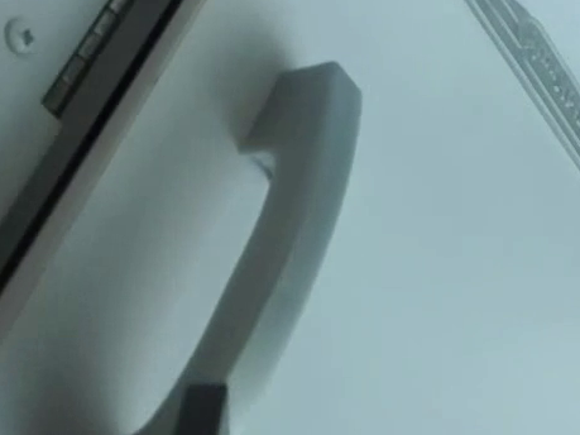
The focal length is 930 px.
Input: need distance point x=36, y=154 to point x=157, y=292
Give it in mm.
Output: The distance is about 39 millimetres.
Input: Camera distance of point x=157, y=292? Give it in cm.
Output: That's 20.1 centimetres.
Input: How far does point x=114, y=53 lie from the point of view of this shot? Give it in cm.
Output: Approximately 21.9 centimetres.
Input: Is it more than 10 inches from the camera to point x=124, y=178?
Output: no
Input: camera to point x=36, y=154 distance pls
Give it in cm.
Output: Point x=36, y=154 sits about 20.0 centimetres away.
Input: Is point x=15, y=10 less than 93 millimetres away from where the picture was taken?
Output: no
